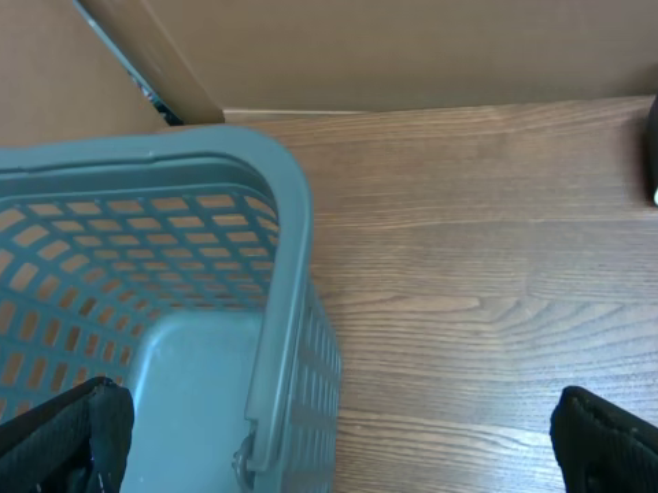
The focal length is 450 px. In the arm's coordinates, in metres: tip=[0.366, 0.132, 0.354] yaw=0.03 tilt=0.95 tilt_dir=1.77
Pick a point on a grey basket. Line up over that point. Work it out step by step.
Grey basket: pixel (103, 259)
Going straight down, the gripper lands at: (423, 457)
Gap right in the picture ~ -0.254 m
Gap up in the picture ~ 0.152 m
Picture right, in the arm's axes = (cos(yaw), sin(yaw)) = (cos(0.03), sin(0.03)) = (1.000, 0.030)
Picture up, in the arm's axes = (-sin(yaw), cos(yaw)) = (-0.030, 1.000)
Move = gap right * picture right + gap up * picture up = -0.254 * (1.000, 0.030) + 0.152 * (-0.030, 1.000) = (-0.259, 0.144) m
New position = tip + move = (0.366, 0.132) + (-0.259, 0.144) = (0.107, 0.276) m
Length of the move = sqrt((-0.259)**2 + 0.144**2) = 0.296 m
Lined up to begin with (within 0.02 m)? 0.296 >= 0.02, so no
